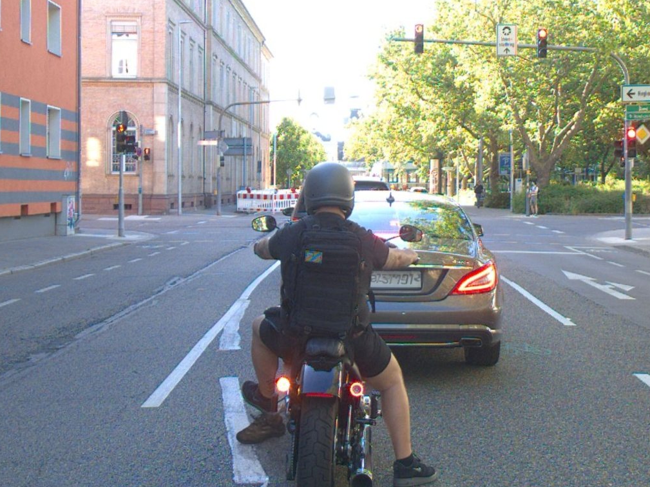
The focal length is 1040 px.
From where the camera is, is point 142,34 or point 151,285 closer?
point 151,285

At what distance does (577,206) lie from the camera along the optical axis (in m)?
52.6

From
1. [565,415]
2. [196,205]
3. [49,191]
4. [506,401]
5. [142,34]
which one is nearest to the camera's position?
[565,415]

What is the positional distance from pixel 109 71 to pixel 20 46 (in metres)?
22.6

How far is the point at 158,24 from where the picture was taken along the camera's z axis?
158 feet

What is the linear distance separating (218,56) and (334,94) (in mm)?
14742

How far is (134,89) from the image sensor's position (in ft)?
159

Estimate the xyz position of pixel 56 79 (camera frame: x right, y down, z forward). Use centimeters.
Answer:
(-745, -437, 2911)

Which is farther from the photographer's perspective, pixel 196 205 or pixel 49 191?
pixel 196 205

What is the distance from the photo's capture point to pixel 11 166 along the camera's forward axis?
25.5 meters

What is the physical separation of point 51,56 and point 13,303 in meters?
16.0

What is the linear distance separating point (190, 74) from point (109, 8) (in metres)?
7.62

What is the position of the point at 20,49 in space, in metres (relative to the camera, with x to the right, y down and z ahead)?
(-7.56, -4.59, 26.04)

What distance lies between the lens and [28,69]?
26708 millimetres

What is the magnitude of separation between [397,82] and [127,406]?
228 feet

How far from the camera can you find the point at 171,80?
166 ft

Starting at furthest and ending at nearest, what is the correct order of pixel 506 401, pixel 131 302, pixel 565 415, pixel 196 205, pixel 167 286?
1. pixel 196 205
2. pixel 167 286
3. pixel 131 302
4. pixel 506 401
5. pixel 565 415

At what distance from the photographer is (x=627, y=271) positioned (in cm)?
1921

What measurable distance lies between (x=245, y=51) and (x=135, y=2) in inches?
1242

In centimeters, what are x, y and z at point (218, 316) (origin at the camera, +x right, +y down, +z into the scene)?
(-125, 81, 1240)

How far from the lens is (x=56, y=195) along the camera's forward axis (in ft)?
96.0

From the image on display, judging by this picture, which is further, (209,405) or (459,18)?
(459,18)

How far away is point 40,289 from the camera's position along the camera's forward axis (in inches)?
622
